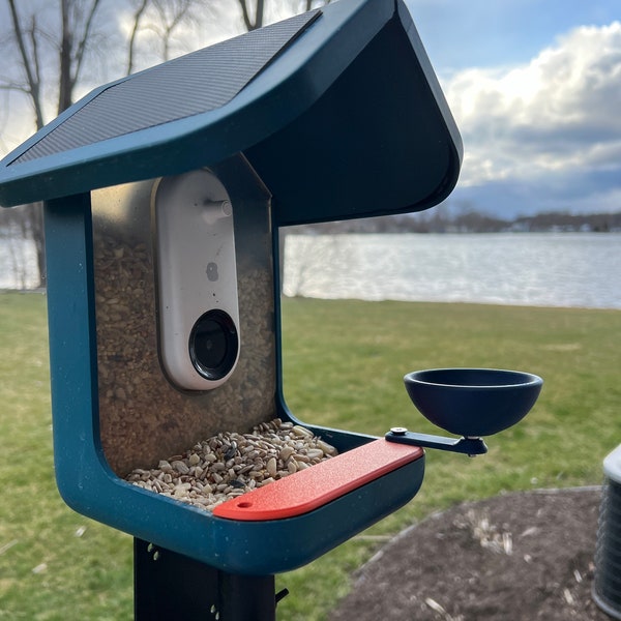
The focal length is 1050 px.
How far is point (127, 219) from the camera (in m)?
0.596
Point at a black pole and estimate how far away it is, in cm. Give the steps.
Pixel: (196, 589)
Edges: (134, 577), (275, 605)
Size in pixels = sqrt((275 - 134)**2 + (605 - 577)**2) = 144 px
Real size ~ 8.5 cm
Distance from the camera = focal length * real size / size in pixels = 1050 * 8.5 / 144 = 62.0 cm
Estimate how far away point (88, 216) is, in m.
0.569
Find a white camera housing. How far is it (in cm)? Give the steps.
Pixel: (196, 281)
Edges: (189, 173), (202, 388)
Size in pixels = sqrt((202 - 189)**2 + (388 - 173)**2) = 215 px
Real size ~ 12.7 cm
Distance from the camera = focal length * real size / size in pixels = 1050 * 12.7 / 215 = 62.0 cm
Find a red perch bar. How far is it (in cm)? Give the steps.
Pixel: (319, 482)
Edges: (215, 515), (418, 447)
Size in pixels = sqrt((418 - 215)**2 + (515 - 447)**2) = 214 px
Real size ~ 11.1 cm
Distance from the camera = focal length * real size / size in pixels = 1050 * 11.1 / 214 = 54.5 cm
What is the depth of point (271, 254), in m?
0.709
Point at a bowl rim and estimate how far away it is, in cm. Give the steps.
Pixel: (500, 372)
Edges: (404, 377), (542, 380)
Size in pixels = sqrt((542 - 404)**2 + (380 - 377)**2) = 138 px
Real size ~ 8.0 cm
Distance from the camera = focal length * real size / size in pixels = 1050 * 8.0 / 138 = 60.9 cm
